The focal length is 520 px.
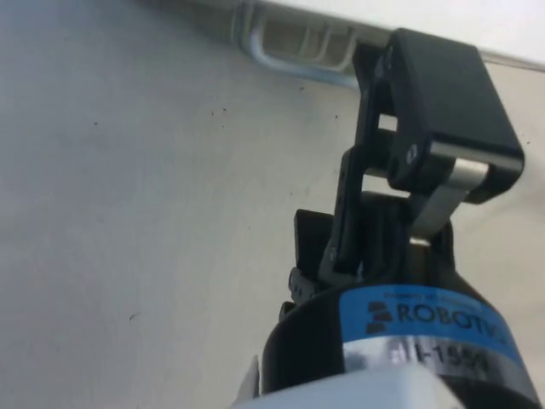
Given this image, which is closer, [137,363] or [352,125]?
[352,125]

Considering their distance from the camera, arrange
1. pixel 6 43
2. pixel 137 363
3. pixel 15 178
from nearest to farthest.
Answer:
pixel 6 43 < pixel 15 178 < pixel 137 363

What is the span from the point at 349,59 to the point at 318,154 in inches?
3.99

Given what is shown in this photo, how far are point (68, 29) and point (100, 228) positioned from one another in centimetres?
20.1

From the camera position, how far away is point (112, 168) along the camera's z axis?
21.19 inches

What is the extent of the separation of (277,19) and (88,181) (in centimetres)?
25.1

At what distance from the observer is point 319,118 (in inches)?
21.29

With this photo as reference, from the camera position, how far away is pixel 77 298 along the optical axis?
0.584 metres

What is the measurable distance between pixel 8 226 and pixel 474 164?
493mm

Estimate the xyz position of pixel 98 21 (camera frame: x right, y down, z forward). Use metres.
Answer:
(-0.165, -0.180, 0.490)

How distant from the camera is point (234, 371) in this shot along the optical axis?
2.086ft

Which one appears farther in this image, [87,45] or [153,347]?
[153,347]

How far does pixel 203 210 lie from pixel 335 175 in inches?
5.86

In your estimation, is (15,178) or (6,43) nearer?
(6,43)

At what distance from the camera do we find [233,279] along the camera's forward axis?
59.6cm

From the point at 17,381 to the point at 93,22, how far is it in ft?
1.366

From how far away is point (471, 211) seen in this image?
0.596 metres

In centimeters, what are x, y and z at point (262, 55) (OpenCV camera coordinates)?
(-1.1, -15.5, 51.0)

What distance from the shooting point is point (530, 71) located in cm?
54.3

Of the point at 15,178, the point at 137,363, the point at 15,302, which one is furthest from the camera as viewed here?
the point at 137,363

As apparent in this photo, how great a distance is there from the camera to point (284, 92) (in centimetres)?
52.8

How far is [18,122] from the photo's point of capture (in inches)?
20.24

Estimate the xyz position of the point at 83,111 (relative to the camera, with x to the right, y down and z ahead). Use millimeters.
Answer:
(-188, -102, 516)
